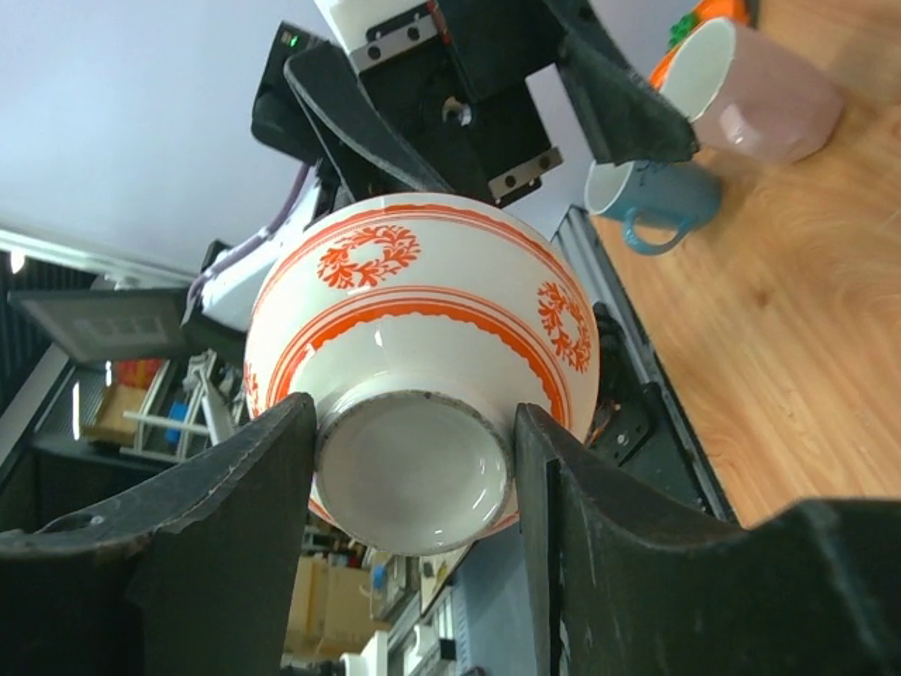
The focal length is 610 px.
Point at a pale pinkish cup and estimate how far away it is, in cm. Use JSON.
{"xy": [753, 95], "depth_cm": 41.1}
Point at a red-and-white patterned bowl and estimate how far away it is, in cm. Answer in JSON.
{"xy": [421, 323], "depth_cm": 14.4}
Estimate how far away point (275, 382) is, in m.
0.156
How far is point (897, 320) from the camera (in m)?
0.365
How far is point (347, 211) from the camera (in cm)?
17.0
